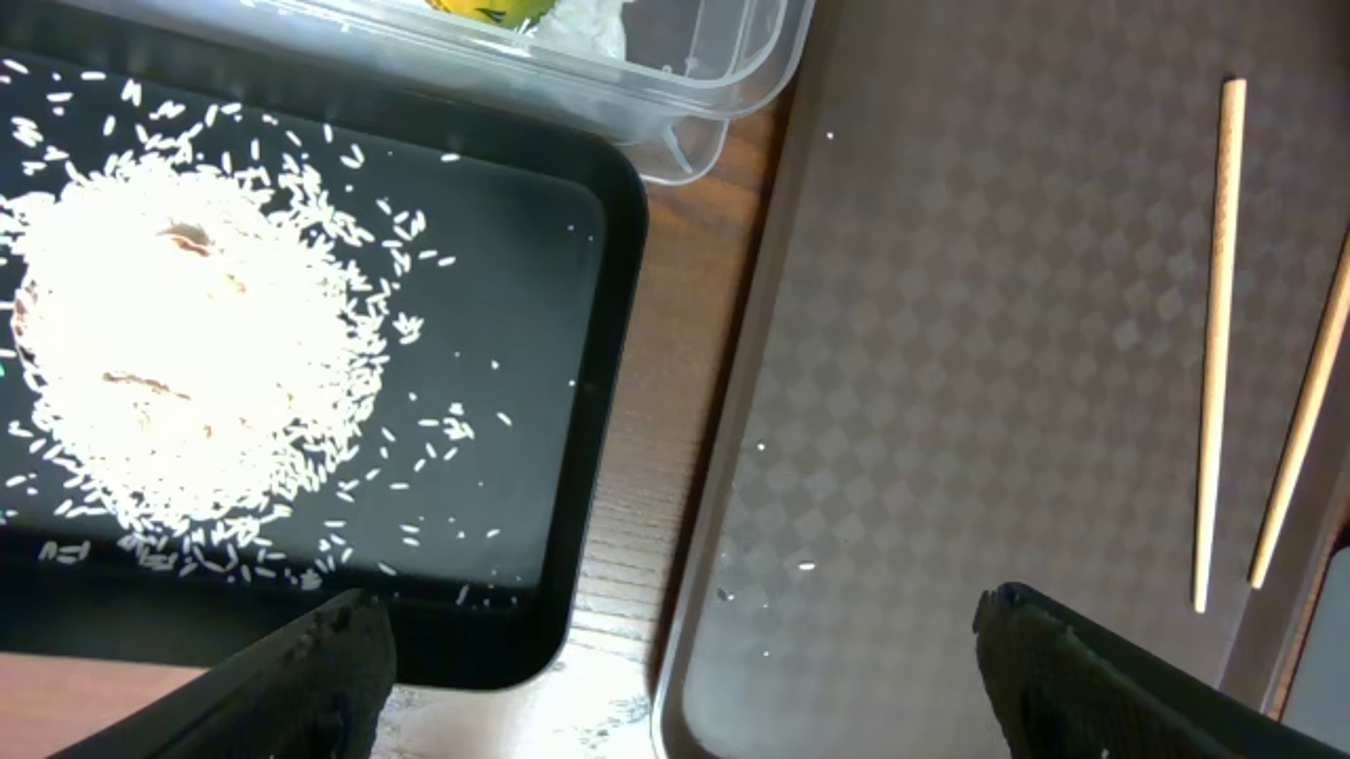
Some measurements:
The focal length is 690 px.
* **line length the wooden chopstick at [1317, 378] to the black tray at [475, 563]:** 0.387 m.
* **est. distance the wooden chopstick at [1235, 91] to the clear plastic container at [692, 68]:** 0.238 m.
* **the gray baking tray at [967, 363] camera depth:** 0.288 m.
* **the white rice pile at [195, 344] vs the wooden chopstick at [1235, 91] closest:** The white rice pile.
